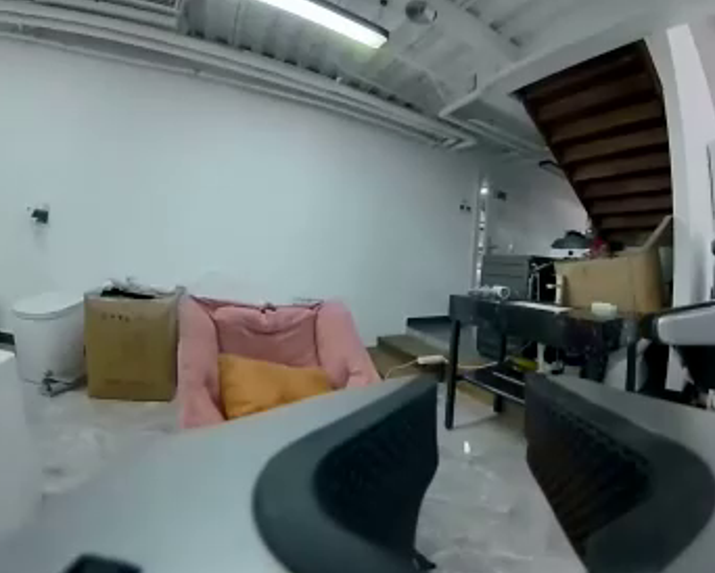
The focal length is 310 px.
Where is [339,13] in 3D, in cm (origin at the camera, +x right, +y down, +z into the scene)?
(-24.5, -166.5, 159.9)

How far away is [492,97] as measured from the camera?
2355mm

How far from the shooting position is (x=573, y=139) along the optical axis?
7.519 feet

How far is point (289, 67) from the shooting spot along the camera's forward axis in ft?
8.062

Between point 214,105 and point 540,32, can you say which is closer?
point 540,32

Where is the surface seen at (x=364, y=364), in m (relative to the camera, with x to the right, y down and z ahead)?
(0.020, 0.285, 1.187)

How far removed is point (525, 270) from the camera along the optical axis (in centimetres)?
201.6

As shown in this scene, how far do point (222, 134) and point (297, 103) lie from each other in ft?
2.619

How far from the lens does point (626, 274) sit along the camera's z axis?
1210 millimetres

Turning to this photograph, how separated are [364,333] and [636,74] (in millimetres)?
3475

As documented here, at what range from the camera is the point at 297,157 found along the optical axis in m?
3.043

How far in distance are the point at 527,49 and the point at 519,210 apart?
2.812 meters

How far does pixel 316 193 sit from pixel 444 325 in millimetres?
2033

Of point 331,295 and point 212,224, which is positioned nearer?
point 212,224

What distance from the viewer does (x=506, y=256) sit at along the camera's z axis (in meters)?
2.195

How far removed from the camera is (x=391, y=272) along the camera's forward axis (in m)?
3.487

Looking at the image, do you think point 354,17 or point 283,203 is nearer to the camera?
point 354,17

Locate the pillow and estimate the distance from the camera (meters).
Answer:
[272,385], 1.007 meters
